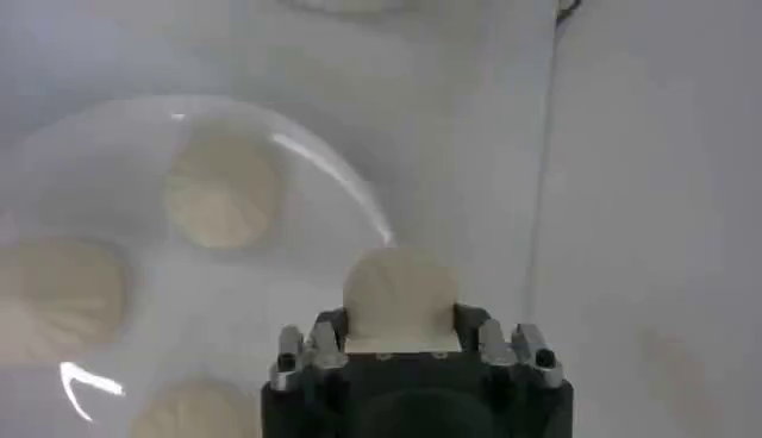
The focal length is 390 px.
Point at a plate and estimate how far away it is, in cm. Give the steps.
Location: (216, 300)
Endpoints: (148, 97), (247, 389)
Apparent size = sqrt((247 - 148)**2 + (389 - 97)**2) = 308 px
Actual size ~ 22.4 cm
Distance from the camera = focal length * actual size / apparent size = 390 * 22.4 / 308 = 28.4 cm
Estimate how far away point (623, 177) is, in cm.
33.2
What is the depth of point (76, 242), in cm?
26.2
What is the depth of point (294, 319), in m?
0.31
